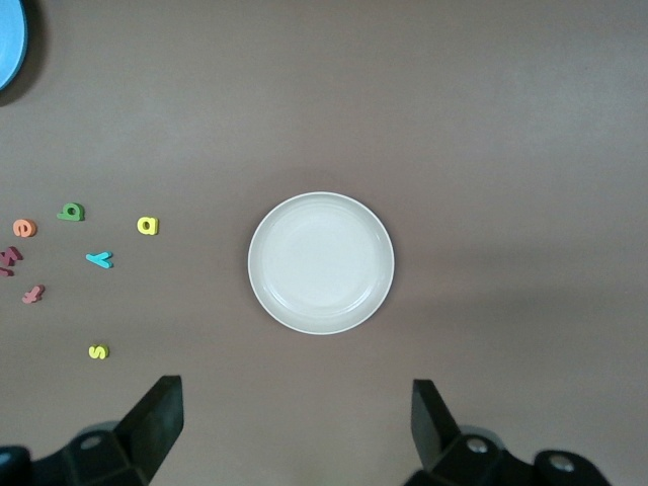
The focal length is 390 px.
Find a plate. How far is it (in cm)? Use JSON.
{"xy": [320, 257], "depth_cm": 55.2}
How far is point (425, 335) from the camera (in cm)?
57.6
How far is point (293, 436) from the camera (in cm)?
61.0
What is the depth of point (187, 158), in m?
0.535
